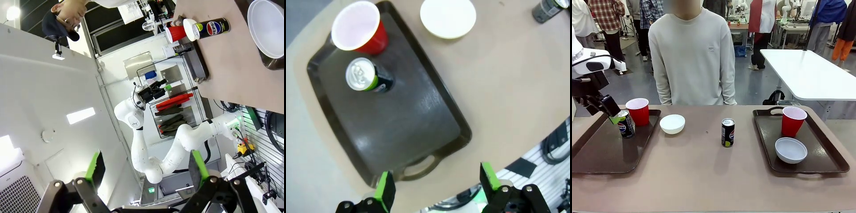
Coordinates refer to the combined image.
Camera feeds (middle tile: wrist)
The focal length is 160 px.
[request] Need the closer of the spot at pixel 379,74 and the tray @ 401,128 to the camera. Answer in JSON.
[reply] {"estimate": "spot at pixel 379,74"}
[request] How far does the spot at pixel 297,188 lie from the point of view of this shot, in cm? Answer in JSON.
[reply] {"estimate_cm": 37.9}
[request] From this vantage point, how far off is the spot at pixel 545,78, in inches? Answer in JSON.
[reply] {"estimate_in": 14.0}
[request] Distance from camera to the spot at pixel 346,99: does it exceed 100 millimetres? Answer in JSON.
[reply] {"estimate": true}
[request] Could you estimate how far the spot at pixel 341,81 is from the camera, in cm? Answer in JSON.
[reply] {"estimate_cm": 33.4}
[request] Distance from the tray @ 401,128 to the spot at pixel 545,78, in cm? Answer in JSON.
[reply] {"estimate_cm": 40.8}
